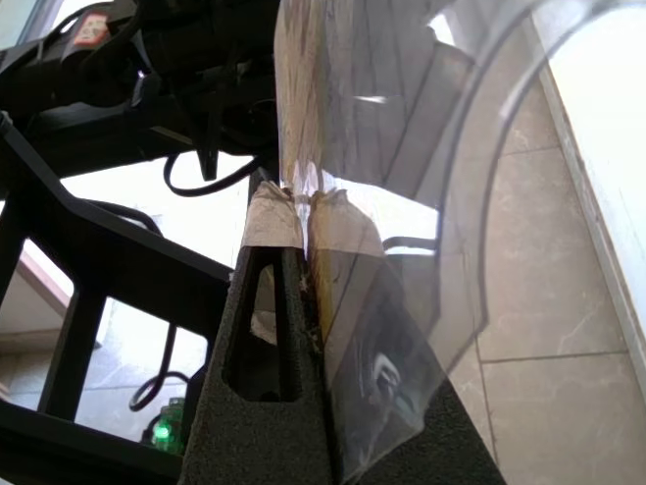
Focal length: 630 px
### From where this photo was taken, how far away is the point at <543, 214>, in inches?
about 66.4in

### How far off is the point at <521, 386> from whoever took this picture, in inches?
about 55.9in

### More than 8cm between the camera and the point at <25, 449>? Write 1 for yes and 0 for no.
1

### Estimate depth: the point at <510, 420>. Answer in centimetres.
about 137.9cm

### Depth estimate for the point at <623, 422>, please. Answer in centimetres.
about 133.0cm

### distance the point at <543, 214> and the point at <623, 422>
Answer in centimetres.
about 55.9cm

